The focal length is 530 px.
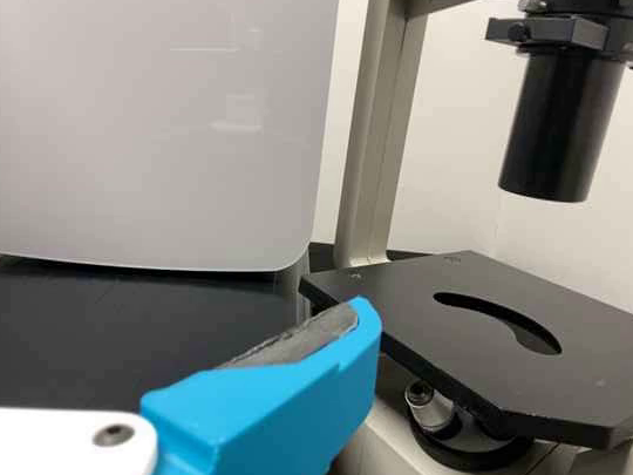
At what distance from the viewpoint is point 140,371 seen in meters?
0.296

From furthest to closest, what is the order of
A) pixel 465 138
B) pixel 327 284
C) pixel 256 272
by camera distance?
pixel 465 138, pixel 256 272, pixel 327 284

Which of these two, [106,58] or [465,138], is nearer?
[106,58]

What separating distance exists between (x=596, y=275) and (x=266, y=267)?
458 millimetres

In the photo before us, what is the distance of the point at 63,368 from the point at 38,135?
164 millimetres

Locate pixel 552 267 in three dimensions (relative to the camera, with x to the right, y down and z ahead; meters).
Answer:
(0.309, 0.040, 0.705)

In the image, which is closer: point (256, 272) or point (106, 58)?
point (106, 58)

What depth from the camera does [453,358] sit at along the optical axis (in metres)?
0.244

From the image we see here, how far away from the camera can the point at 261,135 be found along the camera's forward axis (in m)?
0.362

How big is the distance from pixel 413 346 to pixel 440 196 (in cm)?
51.3

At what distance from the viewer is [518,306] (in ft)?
1.024

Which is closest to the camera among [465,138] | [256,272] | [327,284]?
[327,284]

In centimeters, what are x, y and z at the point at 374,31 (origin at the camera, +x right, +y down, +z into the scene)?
(4.0, -14.2, 36.9)

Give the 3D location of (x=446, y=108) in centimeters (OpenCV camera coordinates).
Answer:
(16.8, -16.8, 69.9)

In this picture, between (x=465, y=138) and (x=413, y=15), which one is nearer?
(x=413, y=15)

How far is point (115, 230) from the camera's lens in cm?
38.7

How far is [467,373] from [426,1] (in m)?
0.243

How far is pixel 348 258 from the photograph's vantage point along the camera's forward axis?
42.6 centimetres

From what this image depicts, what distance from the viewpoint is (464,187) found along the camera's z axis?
2.407ft

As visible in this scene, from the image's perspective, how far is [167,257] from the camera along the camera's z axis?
0.397 m

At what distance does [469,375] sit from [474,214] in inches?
21.46

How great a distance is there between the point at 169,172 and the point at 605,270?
21.08 inches

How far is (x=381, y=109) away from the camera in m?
0.386
